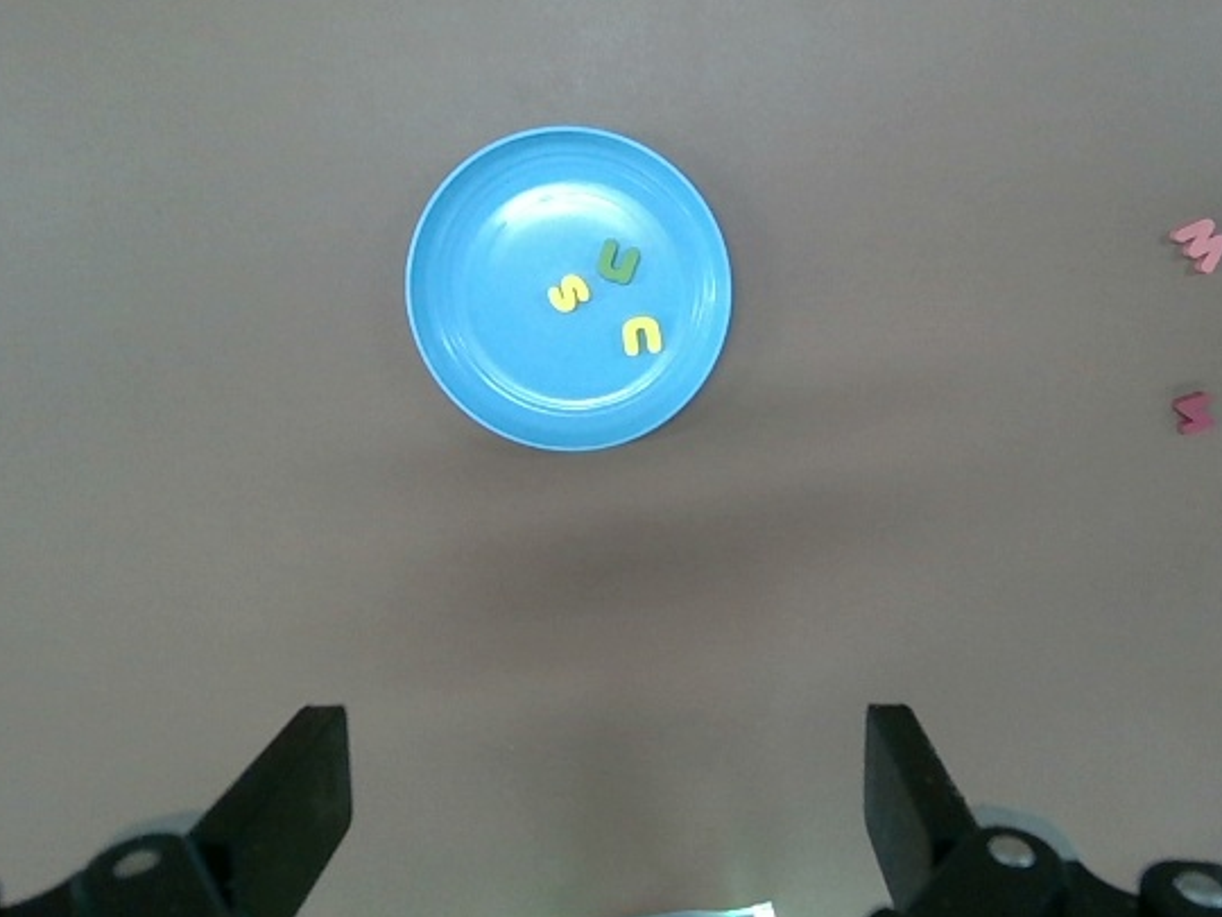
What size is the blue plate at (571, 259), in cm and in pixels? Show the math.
Actual size: about 19.5 cm
Edge pixels: (569, 127), (569, 449)
Apparent size = 449 - 127 = 322 px
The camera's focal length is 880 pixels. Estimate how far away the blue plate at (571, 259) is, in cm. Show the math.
Distance = focal length * actual size / apparent size = 880 * 19.5 / 322 = 53.3 cm
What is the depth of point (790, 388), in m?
0.57
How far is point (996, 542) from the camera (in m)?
0.60
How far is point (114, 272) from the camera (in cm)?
54.5
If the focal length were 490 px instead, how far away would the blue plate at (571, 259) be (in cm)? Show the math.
Distance = focal length * actual size / apparent size = 490 * 19.5 / 322 = 29.7 cm
